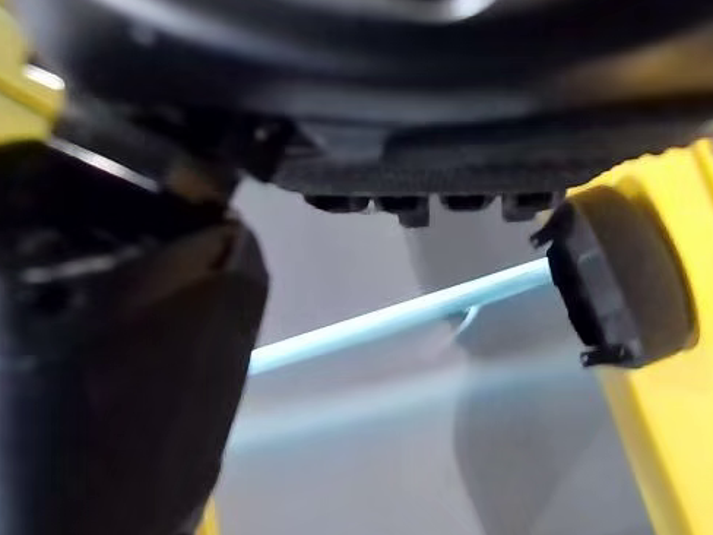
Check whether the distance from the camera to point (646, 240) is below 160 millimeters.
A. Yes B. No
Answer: B. No
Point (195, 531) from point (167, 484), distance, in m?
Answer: 0.019 meters
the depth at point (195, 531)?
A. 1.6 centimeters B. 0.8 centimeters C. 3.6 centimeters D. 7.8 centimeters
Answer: D. 7.8 centimeters
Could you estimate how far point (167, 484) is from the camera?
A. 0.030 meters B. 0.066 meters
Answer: B. 0.066 meters
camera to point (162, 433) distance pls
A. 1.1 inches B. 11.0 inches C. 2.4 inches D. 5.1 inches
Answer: C. 2.4 inches
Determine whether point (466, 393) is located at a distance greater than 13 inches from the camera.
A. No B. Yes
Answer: B. Yes
